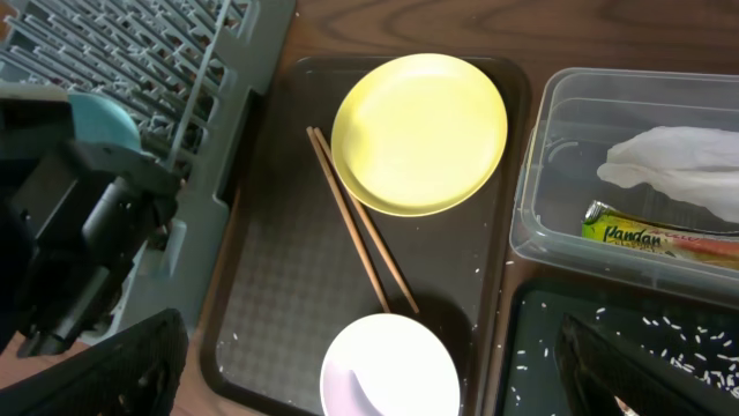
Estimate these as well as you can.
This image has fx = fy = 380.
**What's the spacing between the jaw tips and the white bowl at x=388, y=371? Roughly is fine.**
0.28 m

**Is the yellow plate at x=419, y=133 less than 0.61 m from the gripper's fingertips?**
Yes

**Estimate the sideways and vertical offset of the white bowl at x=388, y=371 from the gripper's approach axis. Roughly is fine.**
0.02 m right / 0.21 m down

